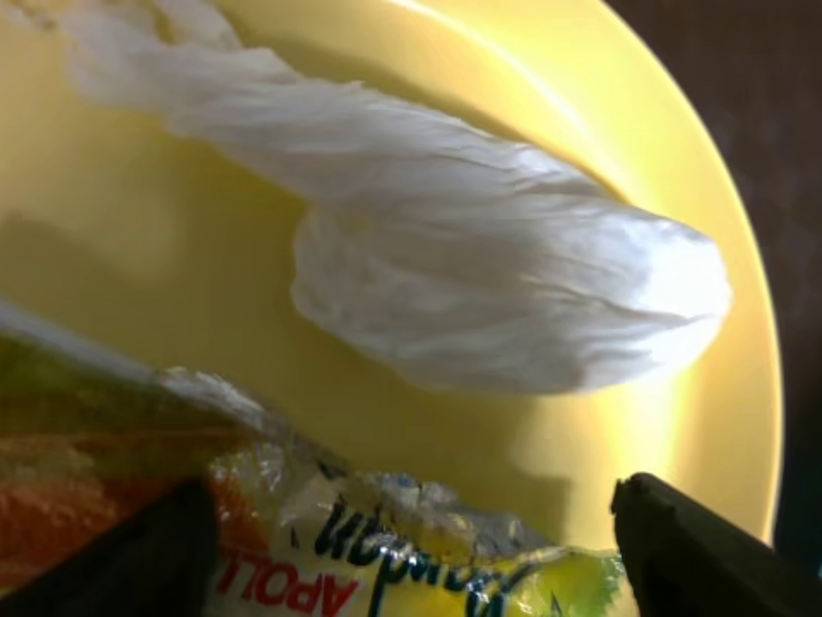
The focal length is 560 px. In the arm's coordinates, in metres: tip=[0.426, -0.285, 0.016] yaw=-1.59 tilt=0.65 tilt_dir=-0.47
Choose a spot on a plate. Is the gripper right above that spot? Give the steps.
Plate: at (35, 196)
Where the gripper would land: (399, 502)
Offset right in the image ~ -0.063 m
Offset up in the image ~ 0.053 m
Image right, in the arm's axes = (cos(yaw), sin(yaw)) = (cos(-1.59), sin(-1.59)) = (-0.019, -1.000)
Image up, in the arm's axes = (-sin(yaw), cos(yaw)) = (1.000, -0.019)
Move = offset right * image right + offset up * image up = -0.063 * (-0.019, -1.000) + 0.053 * (1.000, -0.019) = (0.054, 0.062) m
Goal = tip + move = (0.426, -0.285) + (0.054, 0.062) = (0.480, -0.223) m
Distance to move = sqrt(0.054**2 + 0.062**2) = 0.082 m
Lined up (within 0.02 m)? 0.082 >= 0.02, so no
